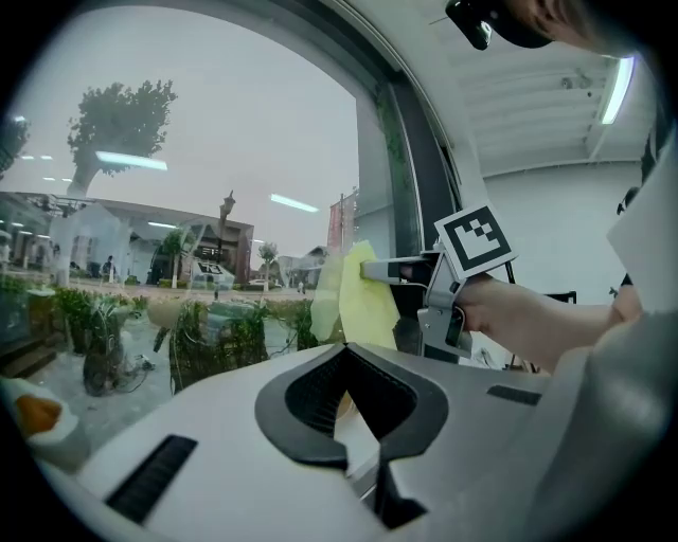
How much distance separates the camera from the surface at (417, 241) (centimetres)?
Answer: 54 centimetres.
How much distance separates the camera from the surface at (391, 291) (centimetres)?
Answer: 23 centimetres.
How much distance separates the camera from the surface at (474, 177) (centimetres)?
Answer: 108 centimetres.
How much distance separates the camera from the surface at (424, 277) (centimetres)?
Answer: 18 centimetres.
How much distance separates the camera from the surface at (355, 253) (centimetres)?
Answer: 24 centimetres.
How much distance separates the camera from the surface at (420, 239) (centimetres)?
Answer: 54 centimetres.
